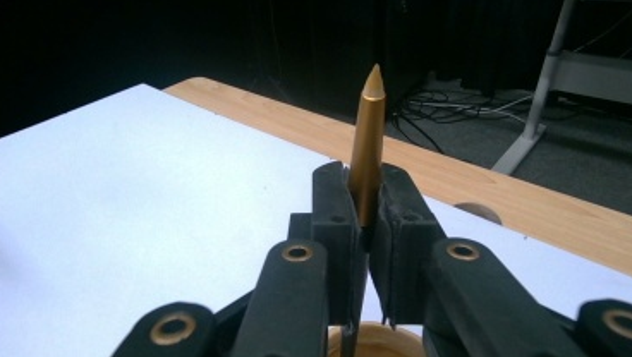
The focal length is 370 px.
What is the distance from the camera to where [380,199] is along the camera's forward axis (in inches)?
3.56

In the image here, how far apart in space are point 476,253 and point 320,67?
1418 millimetres

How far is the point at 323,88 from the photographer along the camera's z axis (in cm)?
146.8

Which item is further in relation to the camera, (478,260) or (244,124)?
(244,124)

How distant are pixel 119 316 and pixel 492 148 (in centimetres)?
161.4

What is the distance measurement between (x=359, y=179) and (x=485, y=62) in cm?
205.5

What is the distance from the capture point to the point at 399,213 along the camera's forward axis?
7.9 centimetres

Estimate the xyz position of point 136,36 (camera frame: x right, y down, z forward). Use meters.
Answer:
(-0.536, -0.425, 1.114)

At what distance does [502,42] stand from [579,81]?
1.748 feet

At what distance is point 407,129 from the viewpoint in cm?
175.1

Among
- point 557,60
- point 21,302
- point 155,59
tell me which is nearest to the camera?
point 21,302

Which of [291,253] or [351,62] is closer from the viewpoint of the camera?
[291,253]

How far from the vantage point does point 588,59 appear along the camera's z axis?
4.292 feet

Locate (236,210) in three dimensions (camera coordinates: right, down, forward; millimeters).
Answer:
(-74, 30, 352)

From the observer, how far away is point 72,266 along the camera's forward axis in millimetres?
310

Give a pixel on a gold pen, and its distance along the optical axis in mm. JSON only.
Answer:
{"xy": [368, 148], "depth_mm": 91}

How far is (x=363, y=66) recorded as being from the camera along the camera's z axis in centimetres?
155.2

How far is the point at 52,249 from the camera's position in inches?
12.94
